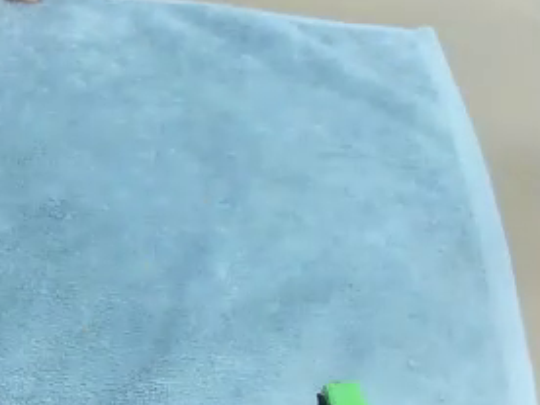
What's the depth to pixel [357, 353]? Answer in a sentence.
Measured from the camera, pixel [357, 353] is 349 mm away.
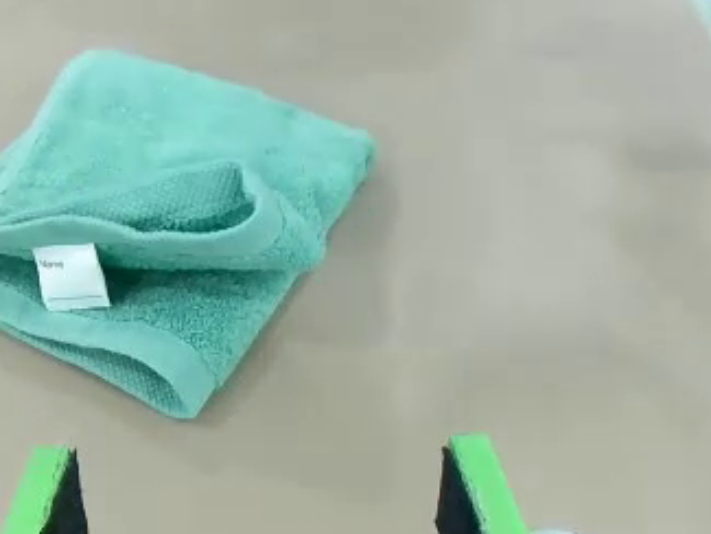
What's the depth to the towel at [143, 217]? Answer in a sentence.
Measured from the camera, the towel at [143, 217] is 361 mm away.
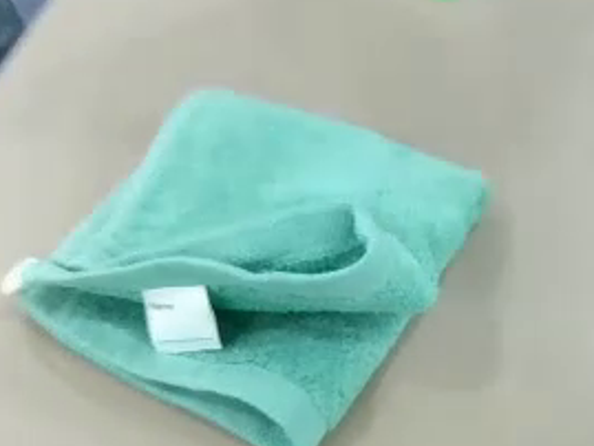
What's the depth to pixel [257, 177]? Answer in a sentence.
Measured from the camera, pixel [257, 177] is 432 mm away.
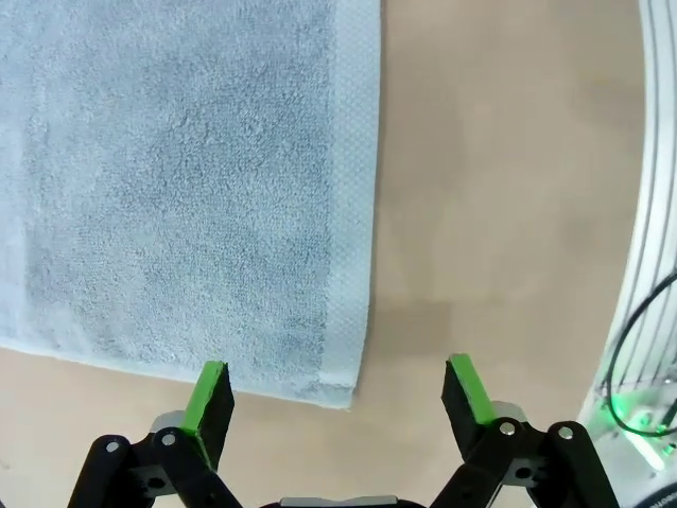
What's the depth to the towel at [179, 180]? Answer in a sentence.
Measured from the camera, the towel at [179, 180] is 153 mm away.
